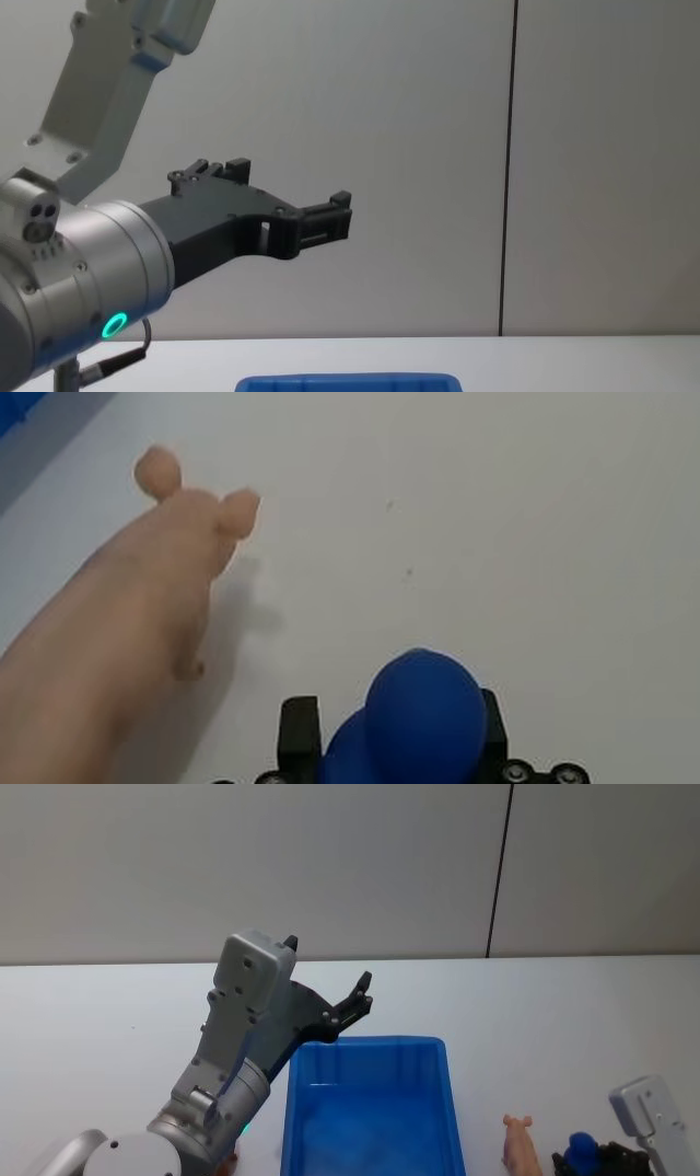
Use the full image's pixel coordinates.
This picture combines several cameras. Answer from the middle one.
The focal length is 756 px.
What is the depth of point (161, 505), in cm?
16.9
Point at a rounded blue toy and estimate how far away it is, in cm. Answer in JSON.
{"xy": [423, 685], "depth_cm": 14.8}
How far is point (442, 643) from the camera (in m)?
0.208
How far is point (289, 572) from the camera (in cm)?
21.5
